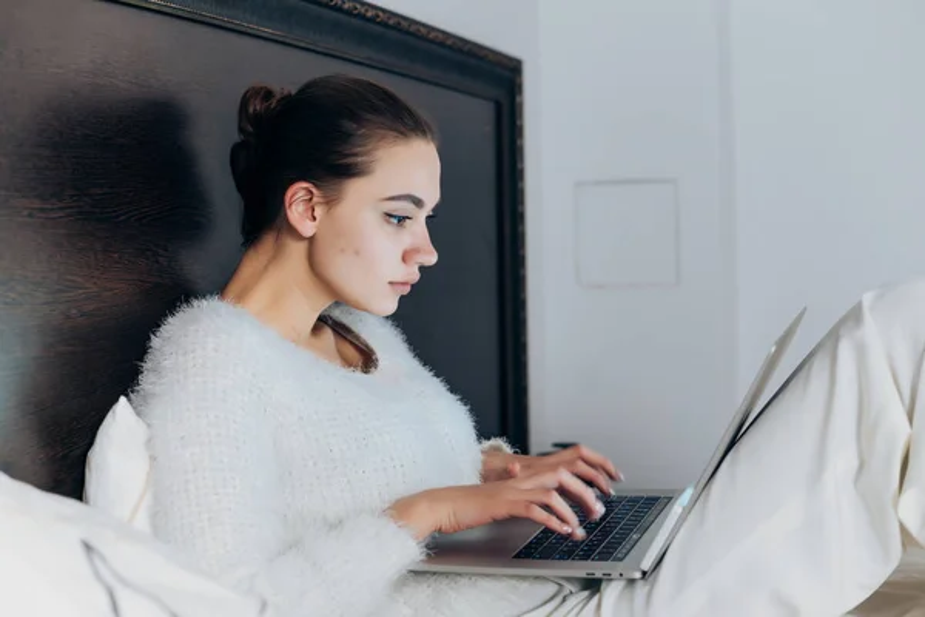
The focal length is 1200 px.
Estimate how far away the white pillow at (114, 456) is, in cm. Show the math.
Endpoints: (125, 397), (124, 522)
True span ≈ 14.0 cm
Apparent span = √((125 − 124)² + (522 − 397)²) = 125 px
Depth = focal length × true span ÷ apparent span = 1200 × 14.0 ÷ 125 = 134.4 cm
